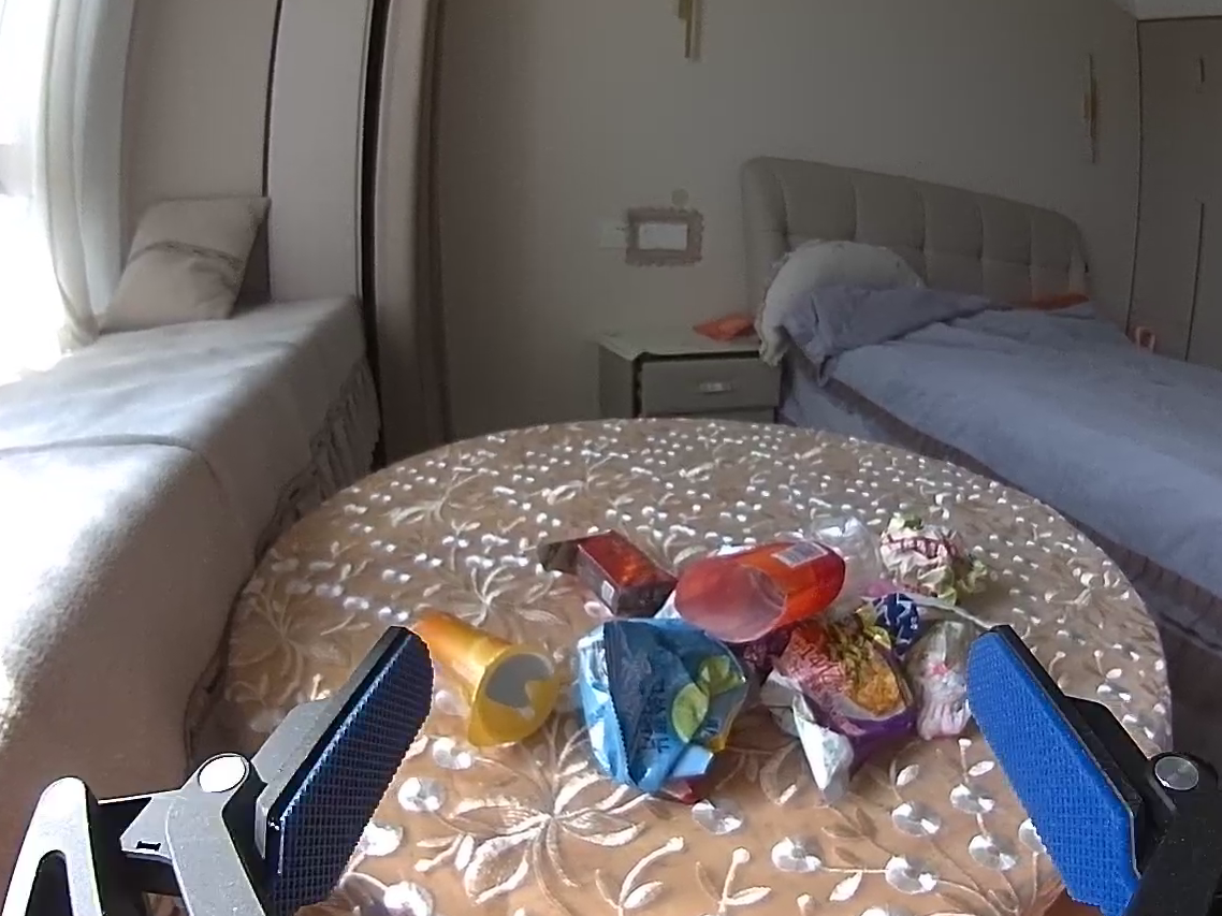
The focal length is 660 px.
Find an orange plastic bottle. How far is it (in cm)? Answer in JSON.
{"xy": [762, 590], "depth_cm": 29.9}
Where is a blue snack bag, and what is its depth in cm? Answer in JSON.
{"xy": [655, 700], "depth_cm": 28.6}
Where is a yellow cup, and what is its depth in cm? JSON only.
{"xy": [491, 675], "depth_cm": 30.1}
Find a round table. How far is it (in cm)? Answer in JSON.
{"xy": [693, 899], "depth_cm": 22.7}
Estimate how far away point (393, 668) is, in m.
0.093
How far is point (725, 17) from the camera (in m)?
1.897
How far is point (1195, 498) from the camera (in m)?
0.842
